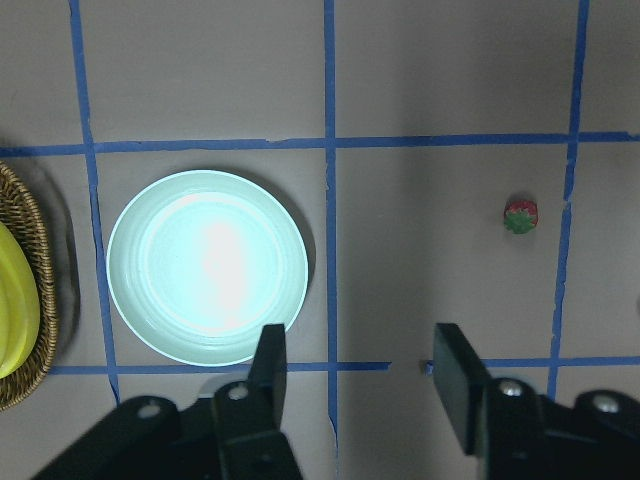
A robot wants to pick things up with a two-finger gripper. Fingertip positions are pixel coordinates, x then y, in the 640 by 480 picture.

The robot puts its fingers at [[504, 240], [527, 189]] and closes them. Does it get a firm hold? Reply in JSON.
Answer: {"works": true}

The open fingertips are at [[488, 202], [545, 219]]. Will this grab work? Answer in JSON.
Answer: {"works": true}

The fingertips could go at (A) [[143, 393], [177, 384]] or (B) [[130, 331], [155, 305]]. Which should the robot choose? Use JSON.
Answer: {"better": "B", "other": "misses"}

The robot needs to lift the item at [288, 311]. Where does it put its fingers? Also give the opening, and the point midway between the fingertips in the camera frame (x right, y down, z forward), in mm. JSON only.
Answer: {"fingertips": [[112, 308], [153, 301]], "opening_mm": 43, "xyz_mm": [-198, 68, 475]}

